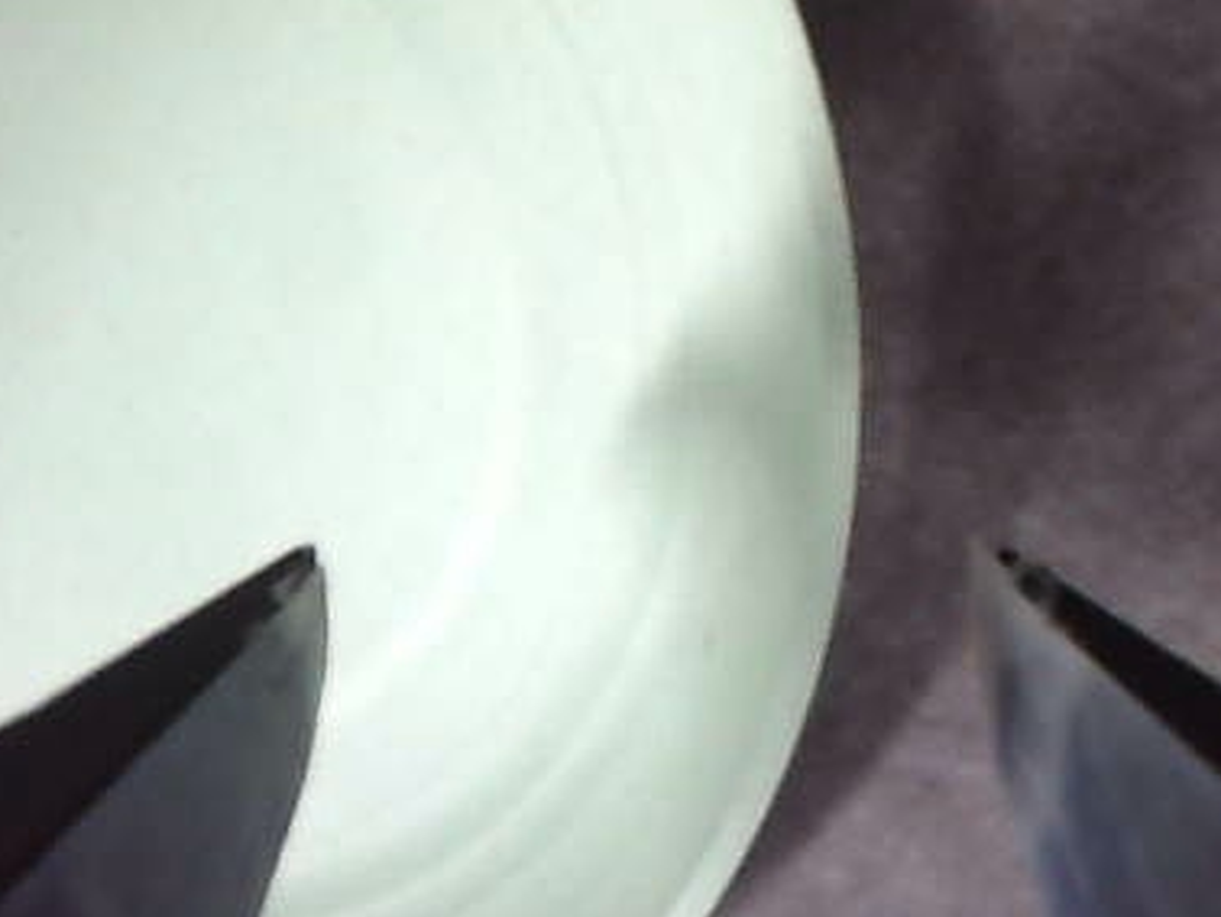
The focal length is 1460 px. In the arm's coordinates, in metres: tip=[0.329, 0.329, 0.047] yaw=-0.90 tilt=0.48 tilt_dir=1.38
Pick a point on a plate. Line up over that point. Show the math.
Plate: at (221, 111)
Where the gripper would land: (720, 557)
Offset right in the image ≈ -0.064 m
Offset up in the image ≈ 0.047 m
Image right, in the arm's axes = (cos(yaw), sin(yaw)) = (cos(-0.90), sin(-0.90)) = (0.622, -0.783)
Image up, in the arm's axes = (-sin(yaw), cos(yaw)) = (0.783, 0.622)
Move = offset right × image right + offset up × image up = -0.064 × (0.622, -0.783) + 0.047 × (0.783, 0.622) = (-0.003, 0.079) m
New position = tip + move = (0.329, 0.329) + (-0.003, 0.079) = (0.326, 0.408) m
Distance to move = √((-0.003)² + 0.079²) = 0.079 m
Already lined up (within 0.02 m)? 0.079 ≥ 0.02, so no
